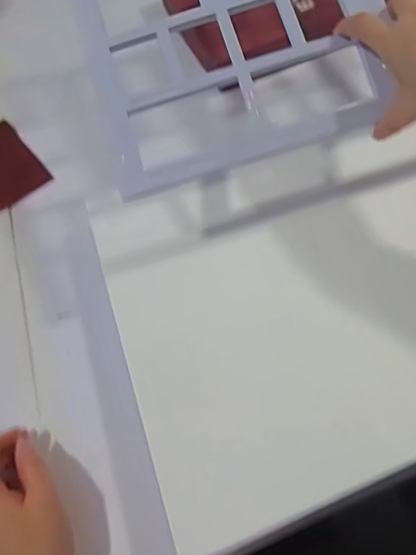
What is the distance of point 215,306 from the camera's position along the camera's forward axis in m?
0.459

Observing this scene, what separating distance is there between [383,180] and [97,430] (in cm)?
36.9

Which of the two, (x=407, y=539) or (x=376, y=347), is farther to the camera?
(x=407, y=539)

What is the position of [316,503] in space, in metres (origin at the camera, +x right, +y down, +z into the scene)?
(0.082, 0.167, 0.401)

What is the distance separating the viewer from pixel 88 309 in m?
0.562

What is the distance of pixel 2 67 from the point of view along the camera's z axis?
70.8cm

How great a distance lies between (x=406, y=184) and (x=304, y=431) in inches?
10.14

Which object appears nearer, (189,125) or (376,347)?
(376,347)

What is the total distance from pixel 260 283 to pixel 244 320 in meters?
0.036

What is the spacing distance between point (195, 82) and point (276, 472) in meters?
0.492

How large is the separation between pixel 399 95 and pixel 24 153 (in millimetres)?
485

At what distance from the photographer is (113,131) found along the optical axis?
25.91 inches

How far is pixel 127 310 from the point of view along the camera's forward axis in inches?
18.96

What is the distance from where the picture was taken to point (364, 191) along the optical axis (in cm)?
49.6

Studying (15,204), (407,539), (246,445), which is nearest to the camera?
(246,445)

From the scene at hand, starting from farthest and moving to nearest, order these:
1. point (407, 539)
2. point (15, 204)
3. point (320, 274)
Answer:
1. point (15, 204)
2. point (407, 539)
3. point (320, 274)

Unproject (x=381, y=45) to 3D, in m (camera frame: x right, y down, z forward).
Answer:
(0.136, -0.183, 0.372)

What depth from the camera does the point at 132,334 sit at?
471 mm

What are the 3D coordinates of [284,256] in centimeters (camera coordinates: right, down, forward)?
(7.1, -2.0, 46.9)

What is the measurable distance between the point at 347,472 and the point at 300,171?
28.3 cm

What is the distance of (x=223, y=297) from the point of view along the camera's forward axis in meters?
0.461

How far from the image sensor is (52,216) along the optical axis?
62.2cm
